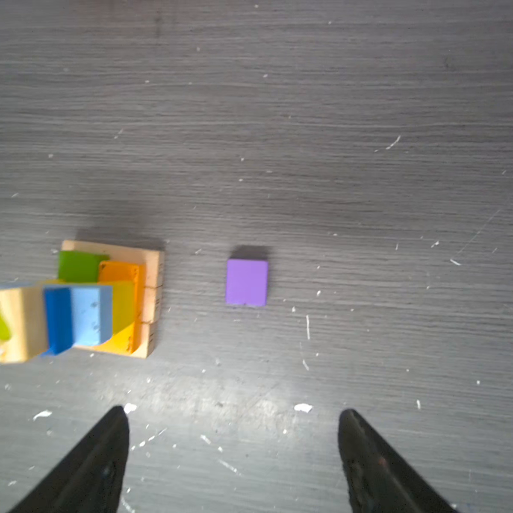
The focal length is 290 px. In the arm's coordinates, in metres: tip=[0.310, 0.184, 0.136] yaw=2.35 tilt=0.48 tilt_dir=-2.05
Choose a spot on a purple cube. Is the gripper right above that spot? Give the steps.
Purple cube: at (246, 278)
Where the gripper would land: (256, 328)
Gap right in the picture ≈ -0.007 m
Gap up in the picture ≈ 0.036 m
Picture right, in the arm's axes = (cos(yaw), sin(yaw)) = (cos(2.35), sin(2.35)) = (-0.703, 0.711)
Picture up, in the arm's axes = (-sin(yaw), cos(yaw)) = (-0.711, -0.703)
Move = gap right · picture right + gap up · picture up = -0.007 · (-0.703, 0.711) + 0.036 · (-0.711, -0.703) = (-0.021, -0.030) m
Target = tip + move = (0.310, 0.184) + (-0.021, -0.030) = (0.289, 0.154) m
Length of the move = √((-0.021)² + (-0.030)²) = 0.037 m
Lined up (within 0.02 m)? 0.037 ≥ 0.02, so no
